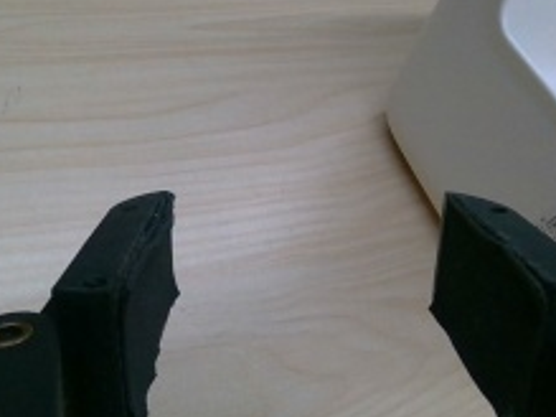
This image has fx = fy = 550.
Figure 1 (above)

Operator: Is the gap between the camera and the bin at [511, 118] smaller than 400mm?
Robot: yes
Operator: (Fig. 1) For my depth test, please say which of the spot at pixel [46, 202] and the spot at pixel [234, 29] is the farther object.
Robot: spot at pixel [234, 29]
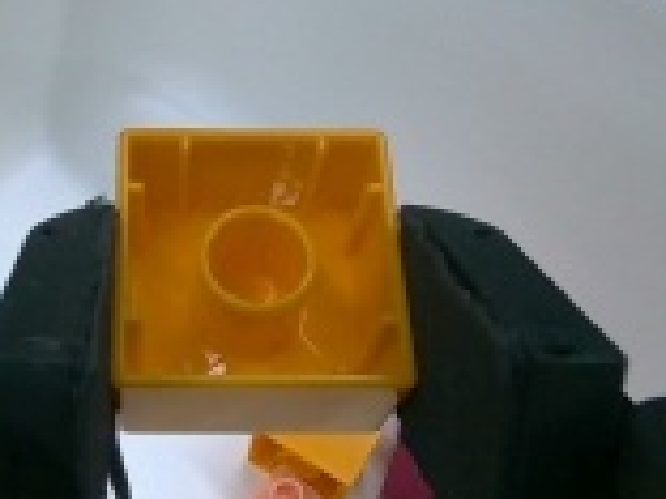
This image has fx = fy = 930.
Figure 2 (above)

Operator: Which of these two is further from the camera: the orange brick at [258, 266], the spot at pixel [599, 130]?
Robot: spot at pixel [599, 130]
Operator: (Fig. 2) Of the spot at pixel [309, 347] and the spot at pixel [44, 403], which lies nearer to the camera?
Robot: spot at pixel [44, 403]
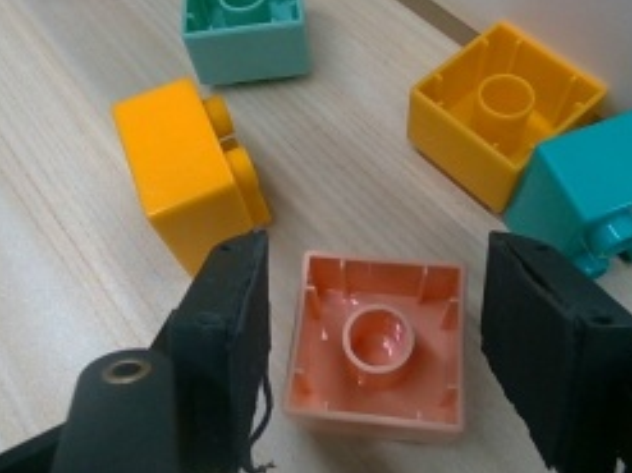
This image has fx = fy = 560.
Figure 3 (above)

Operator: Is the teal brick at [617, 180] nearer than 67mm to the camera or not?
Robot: no
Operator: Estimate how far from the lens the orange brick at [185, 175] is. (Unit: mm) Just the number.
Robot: 112
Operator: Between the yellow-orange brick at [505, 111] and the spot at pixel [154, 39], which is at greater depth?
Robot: spot at pixel [154, 39]
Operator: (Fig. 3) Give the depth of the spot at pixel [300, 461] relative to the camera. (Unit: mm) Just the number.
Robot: 115
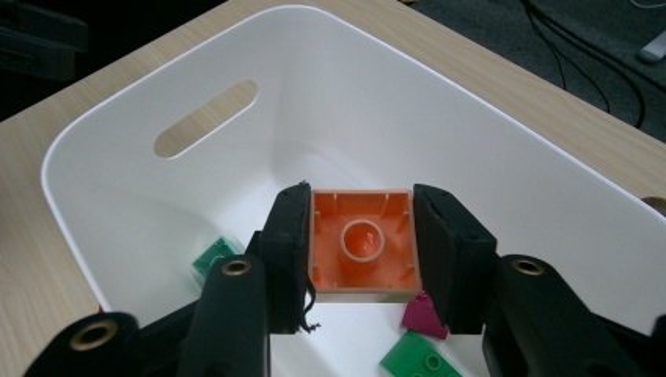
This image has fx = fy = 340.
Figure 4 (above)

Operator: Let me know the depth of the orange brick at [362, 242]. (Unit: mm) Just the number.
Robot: 102
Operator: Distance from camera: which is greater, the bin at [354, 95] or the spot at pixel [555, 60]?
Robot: spot at pixel [555, 60]
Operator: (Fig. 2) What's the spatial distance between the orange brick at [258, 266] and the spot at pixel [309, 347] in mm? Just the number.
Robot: 11
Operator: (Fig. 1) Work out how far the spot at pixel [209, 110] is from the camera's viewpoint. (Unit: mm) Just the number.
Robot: 254
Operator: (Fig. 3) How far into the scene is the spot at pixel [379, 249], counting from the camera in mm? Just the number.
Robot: 134
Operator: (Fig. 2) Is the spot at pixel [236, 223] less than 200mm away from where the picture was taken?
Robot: yes
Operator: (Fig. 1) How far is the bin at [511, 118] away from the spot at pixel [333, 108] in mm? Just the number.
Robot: 100
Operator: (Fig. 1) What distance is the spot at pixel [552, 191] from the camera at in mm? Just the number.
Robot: 188
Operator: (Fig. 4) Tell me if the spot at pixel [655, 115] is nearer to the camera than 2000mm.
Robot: yes
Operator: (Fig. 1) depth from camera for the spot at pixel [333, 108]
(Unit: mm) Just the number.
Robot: 280
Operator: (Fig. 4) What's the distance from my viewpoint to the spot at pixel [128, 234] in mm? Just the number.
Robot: 201
